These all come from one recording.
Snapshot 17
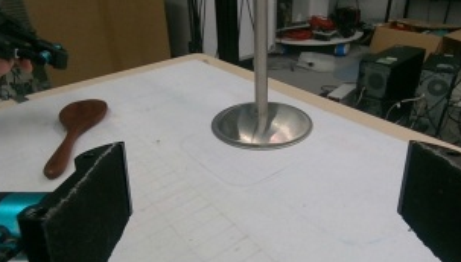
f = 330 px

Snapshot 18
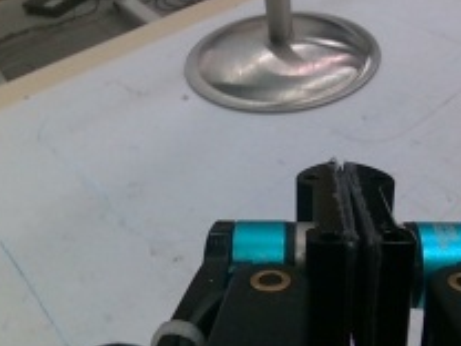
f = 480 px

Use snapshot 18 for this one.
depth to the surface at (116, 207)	0.3 m
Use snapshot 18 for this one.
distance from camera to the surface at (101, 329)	0.2 m
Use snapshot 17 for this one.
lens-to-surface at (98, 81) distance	0.7 m
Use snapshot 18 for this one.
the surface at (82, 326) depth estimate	0.2 m
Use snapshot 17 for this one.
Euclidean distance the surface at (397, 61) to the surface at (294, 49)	1.7 m
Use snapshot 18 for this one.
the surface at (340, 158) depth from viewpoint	0.3 m
